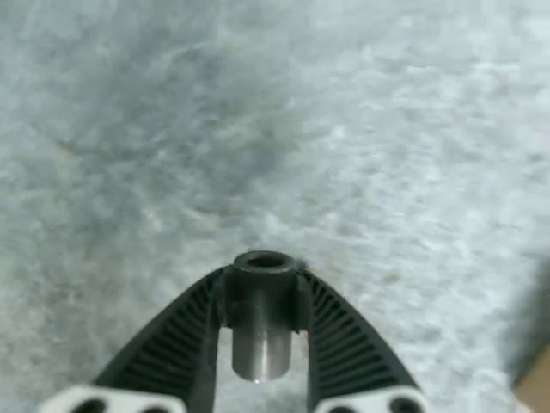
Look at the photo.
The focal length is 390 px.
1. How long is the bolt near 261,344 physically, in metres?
Approximately 0.040 metres.
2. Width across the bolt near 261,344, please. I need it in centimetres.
Around 2.0 centimetres across.
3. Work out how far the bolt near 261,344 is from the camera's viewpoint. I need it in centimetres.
I'd estimate 11.6 centimetres.
